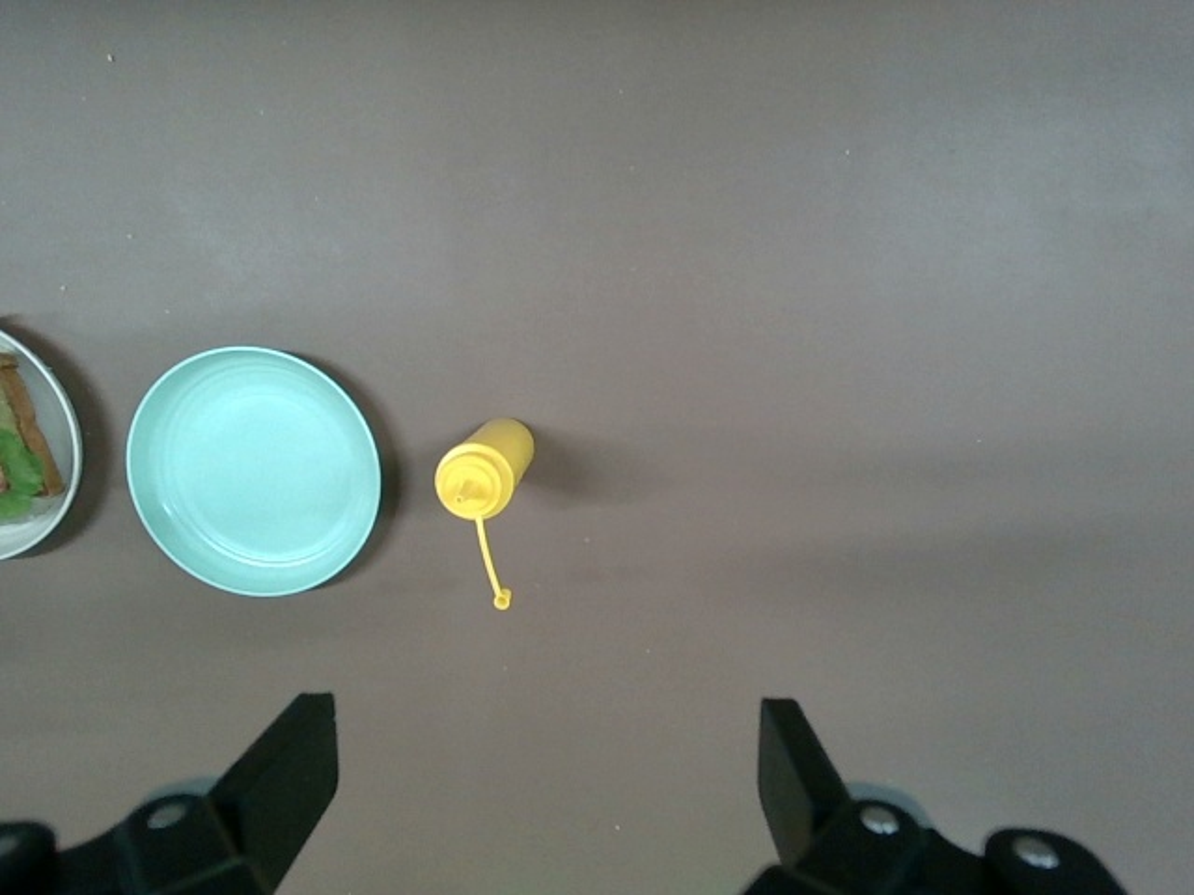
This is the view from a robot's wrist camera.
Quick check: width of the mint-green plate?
Approximately 19.8cm
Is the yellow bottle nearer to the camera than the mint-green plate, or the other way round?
The yellow bottle
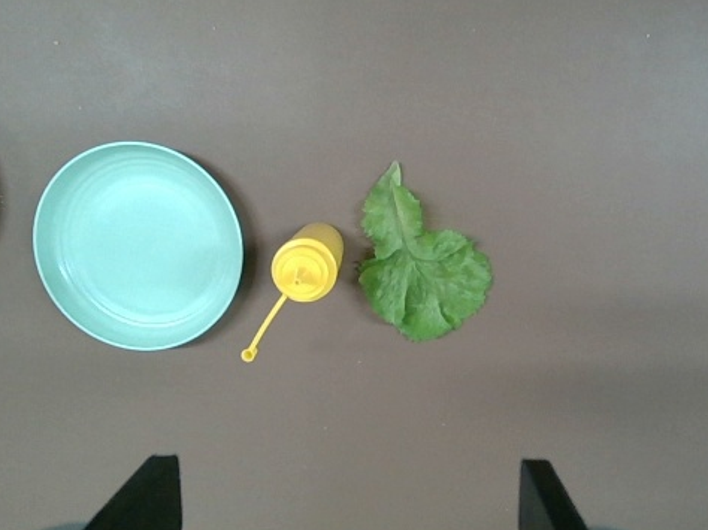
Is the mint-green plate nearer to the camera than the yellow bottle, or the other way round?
The yellow bottle
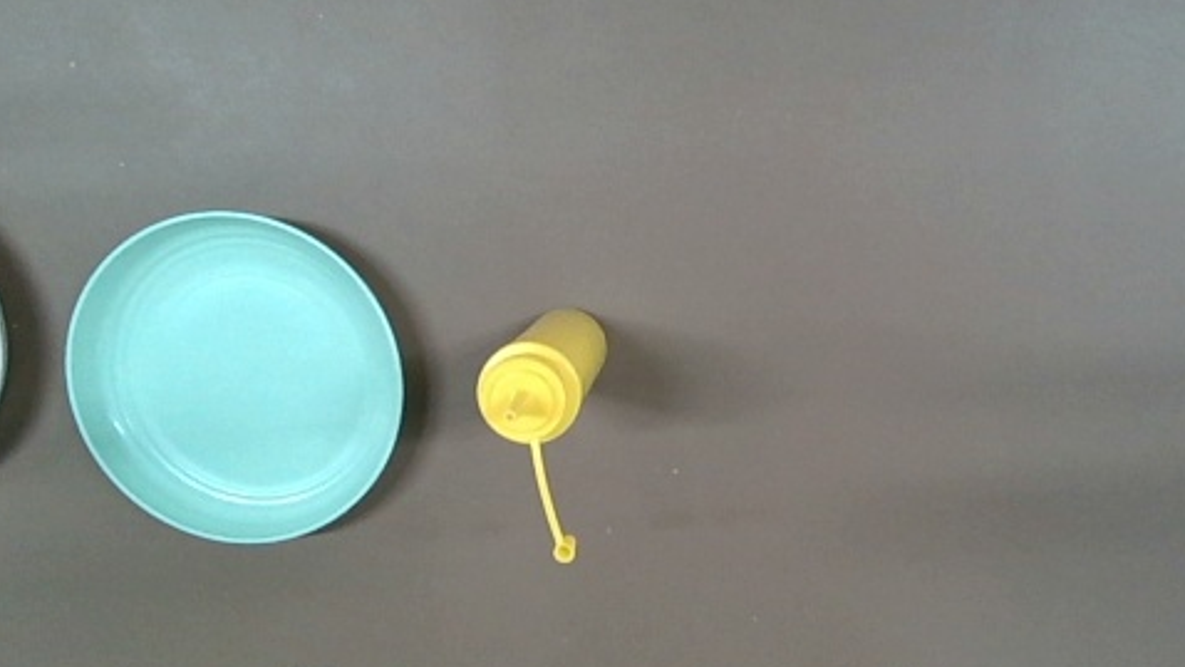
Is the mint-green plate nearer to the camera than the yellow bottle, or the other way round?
The yellow bottle
